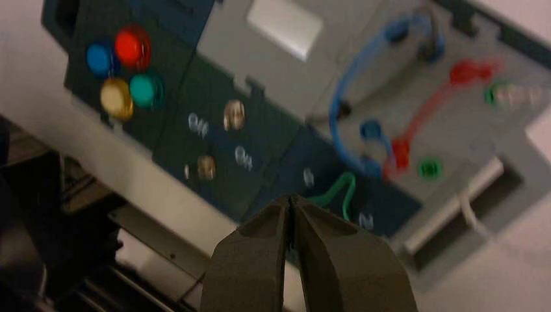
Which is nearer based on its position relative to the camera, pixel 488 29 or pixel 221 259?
pixel 221 259

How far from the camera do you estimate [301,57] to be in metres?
0.185

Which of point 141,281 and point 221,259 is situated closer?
point 221,259

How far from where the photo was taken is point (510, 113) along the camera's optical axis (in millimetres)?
157

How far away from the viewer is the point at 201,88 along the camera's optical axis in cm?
21.3

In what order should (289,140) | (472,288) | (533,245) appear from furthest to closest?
(472,288), (533,245), (289,140)

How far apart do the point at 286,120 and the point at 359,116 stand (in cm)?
5.0

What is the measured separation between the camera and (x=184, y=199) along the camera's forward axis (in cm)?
35.9

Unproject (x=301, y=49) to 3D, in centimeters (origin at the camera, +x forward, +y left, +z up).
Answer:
(18.3, -2.0, 7.2)

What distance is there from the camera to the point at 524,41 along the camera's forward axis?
14.6 centimetres

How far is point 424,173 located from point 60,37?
0.316 m

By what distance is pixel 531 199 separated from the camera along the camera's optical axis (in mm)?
167

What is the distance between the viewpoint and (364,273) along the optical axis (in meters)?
0.070

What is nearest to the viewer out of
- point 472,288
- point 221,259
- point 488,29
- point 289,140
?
point 221,259

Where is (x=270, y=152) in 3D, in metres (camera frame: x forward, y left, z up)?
(0.211, 0.000, 0.004)

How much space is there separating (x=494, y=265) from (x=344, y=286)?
28.8 cm

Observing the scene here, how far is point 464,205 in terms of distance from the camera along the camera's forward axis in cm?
16.9

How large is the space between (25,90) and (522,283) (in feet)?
2.096

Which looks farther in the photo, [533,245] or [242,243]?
[533,245]

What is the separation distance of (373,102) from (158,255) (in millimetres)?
495

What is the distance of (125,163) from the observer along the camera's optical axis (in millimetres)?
371

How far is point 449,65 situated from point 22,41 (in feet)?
1.592

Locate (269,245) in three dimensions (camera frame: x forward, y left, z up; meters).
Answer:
(0.083, 0.001, -0.026)
